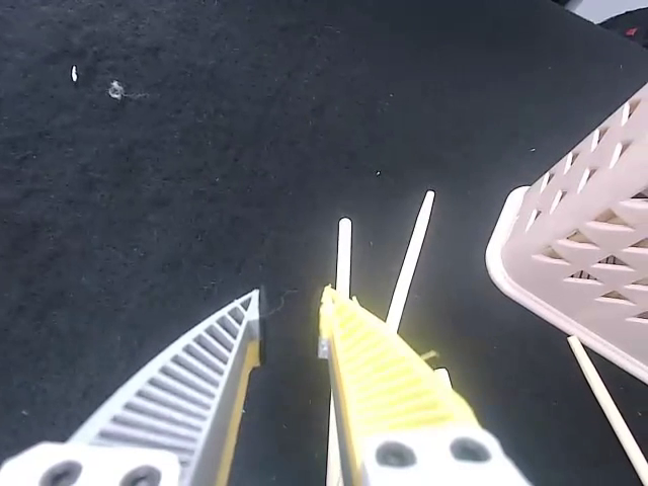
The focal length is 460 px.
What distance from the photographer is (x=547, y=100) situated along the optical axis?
0.297 m

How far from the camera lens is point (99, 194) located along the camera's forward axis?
0.189m

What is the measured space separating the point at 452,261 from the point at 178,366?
153mm

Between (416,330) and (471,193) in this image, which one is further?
(471,193)

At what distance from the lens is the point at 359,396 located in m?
0.095

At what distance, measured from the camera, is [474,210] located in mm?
240

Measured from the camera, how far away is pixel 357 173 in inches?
9.10

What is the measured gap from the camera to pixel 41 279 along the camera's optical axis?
0.168 m

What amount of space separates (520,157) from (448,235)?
0.262 ft

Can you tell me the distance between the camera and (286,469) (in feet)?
0.527

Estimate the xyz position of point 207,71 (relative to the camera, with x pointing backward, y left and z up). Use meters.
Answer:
(-0.235, 0.053, 0.084)

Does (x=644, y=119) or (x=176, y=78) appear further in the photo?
(x=176, y=78)

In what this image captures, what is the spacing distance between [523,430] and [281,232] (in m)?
0.130

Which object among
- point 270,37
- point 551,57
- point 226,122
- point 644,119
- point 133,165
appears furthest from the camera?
point 551,57

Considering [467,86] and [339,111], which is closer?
[339,111]

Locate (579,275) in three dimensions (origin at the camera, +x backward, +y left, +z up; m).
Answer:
(-0.193, -0.112, -0.016)

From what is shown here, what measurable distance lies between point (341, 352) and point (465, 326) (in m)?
0.113

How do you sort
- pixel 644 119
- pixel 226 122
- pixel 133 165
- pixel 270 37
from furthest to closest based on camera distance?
pixel 270 37, pixel 226 122, pixel 133 165, pixel 644 119

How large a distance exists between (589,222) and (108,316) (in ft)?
0.592

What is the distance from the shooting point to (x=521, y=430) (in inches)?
7.43

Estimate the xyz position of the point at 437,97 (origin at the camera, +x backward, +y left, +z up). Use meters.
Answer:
(-0.272, -0.074, 0.082)

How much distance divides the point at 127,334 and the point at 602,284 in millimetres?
185

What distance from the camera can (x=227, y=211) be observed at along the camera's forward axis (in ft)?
0.662
